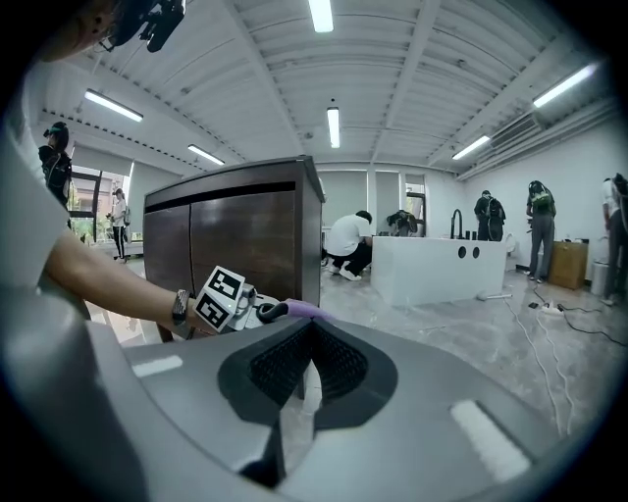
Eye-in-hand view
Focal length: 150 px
Prompt: how far away is pixel <271, 130> from the camera in this shot
Use feet. Leave out the unit.
Response: 9.3

Prompt: Need depth of pixel <256, 112> from the camera. Use feet. Leave out the unit.
Response: 7.3

Prompt: distance pixel <209, 169> and pixel <242, 243>
Use feet. Leave out the unit.
Response: 19.3

Prompt: How far does the camera sit from pixel <209, 169>, in feet? Leave out the unit.
Response: 14.1

Prompt: is the camera less than 3 feet away from pixel <242, 243>
Response: Yes

Prompt: farther from camera: pixel <193, 137> or pixel <394, 116>?
Response: pixel <193, 137>

